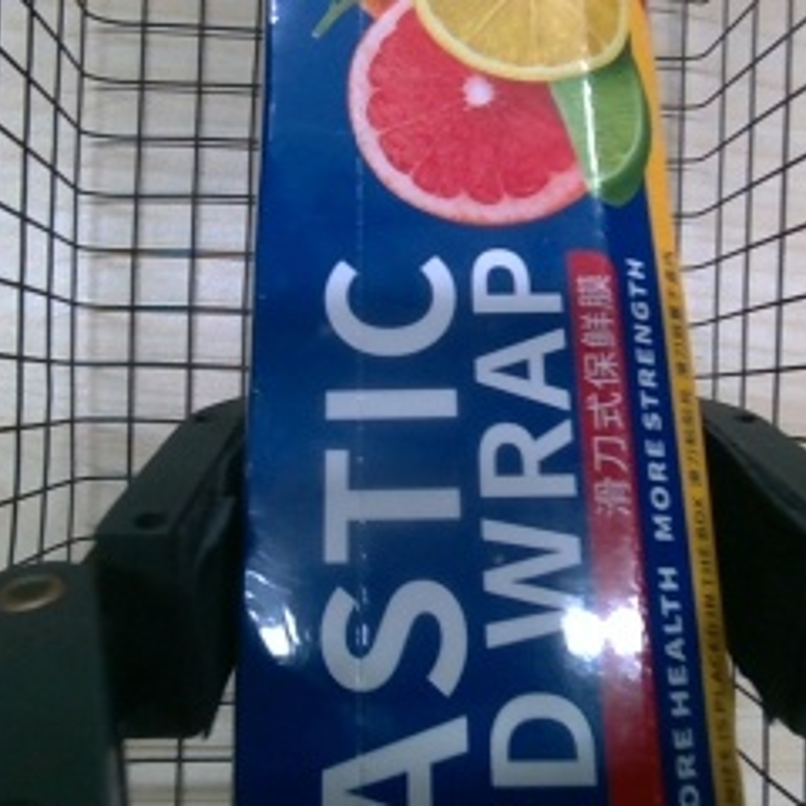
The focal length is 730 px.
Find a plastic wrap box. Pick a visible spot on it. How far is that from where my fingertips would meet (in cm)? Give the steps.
Where the fingertips would meet: at (462, 445), depth ≈ 11.2 cm
Plastic wrap box: at (458, 455), depth ≈ 6.7 cm
Forward = object depth - fingertip depth = 6.7 - 11.2 = -4.5 cm
Right of the fingertips ≈ -0.5 cm
Down from the fingertips ≈ -0.2 cm
Distance = √(forward² + right² + down²) = √((-4.5)² + (-0.5)² + (-0.2)²) = 4.5 cm
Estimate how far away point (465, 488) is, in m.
0.066
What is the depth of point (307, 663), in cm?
6.3
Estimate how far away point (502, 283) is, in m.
0.070
